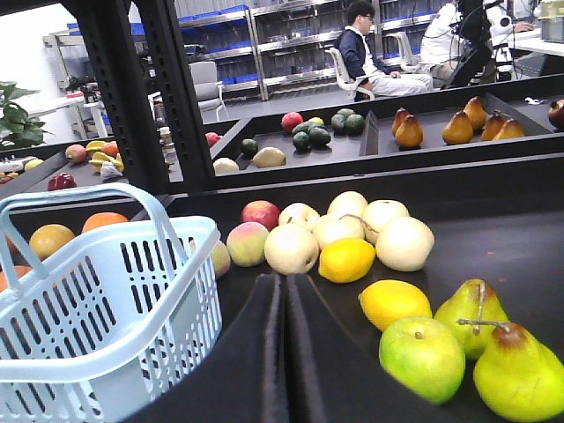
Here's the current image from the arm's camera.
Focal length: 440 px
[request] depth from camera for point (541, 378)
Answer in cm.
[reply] 36.4 cm or so.
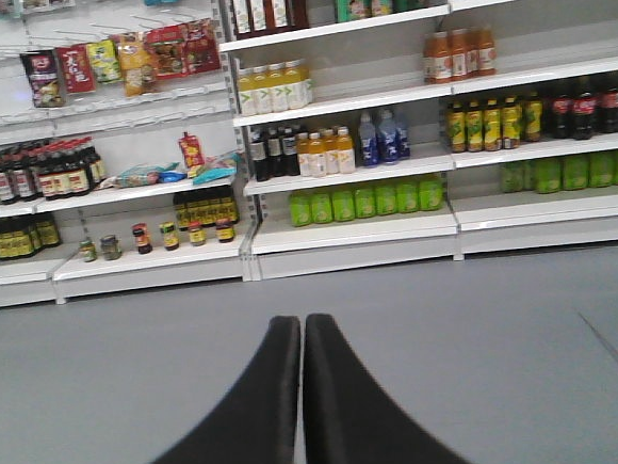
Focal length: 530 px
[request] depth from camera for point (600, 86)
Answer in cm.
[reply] 216.9 cm or so.
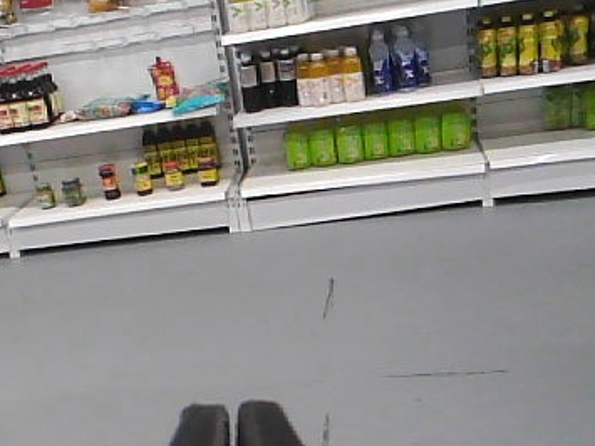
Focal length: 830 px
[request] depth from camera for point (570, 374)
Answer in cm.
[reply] 193.0 cm or so.
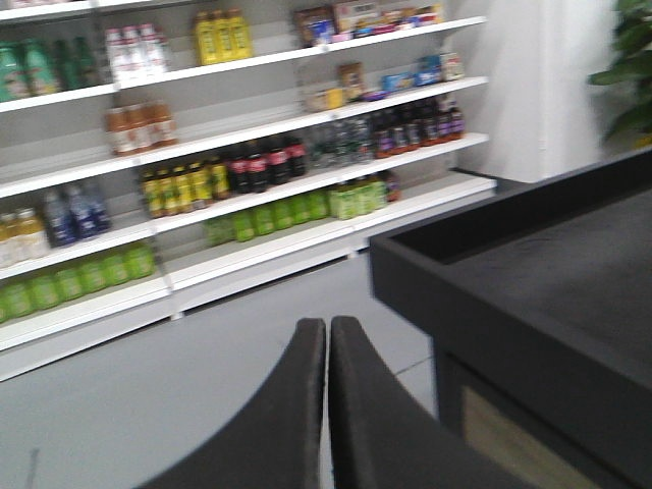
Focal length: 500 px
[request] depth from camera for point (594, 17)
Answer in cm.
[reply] 239.4 cm or so.
